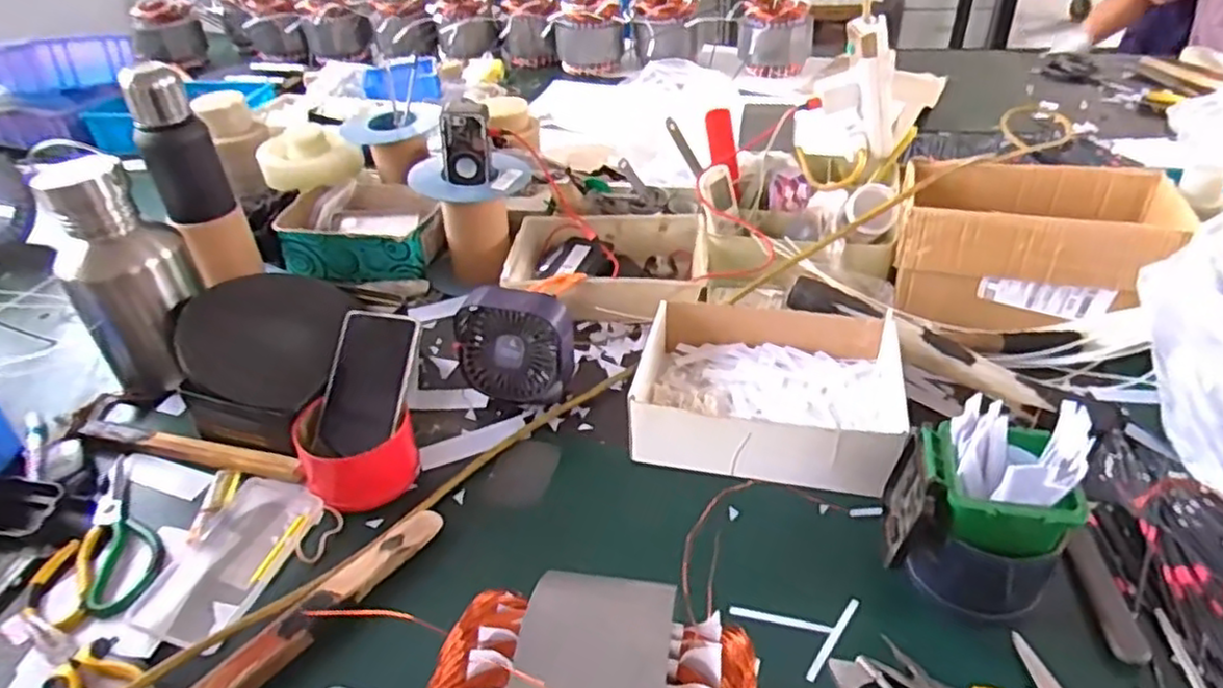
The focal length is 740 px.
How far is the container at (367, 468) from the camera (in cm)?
67.8
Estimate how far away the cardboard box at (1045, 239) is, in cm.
82.8
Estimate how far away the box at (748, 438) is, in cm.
71.9
